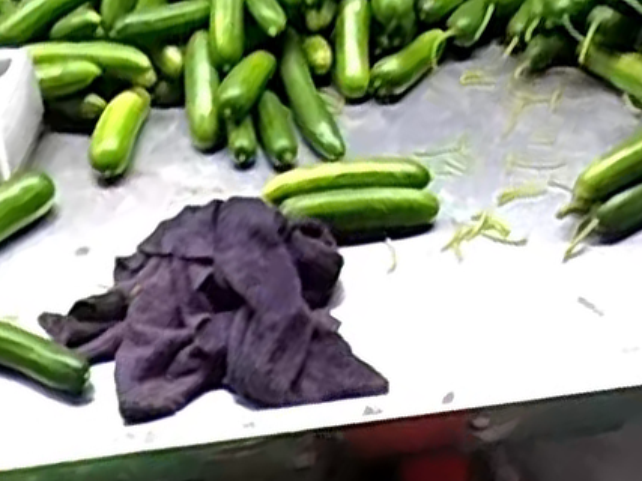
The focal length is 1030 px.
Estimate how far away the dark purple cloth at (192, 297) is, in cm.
73.3
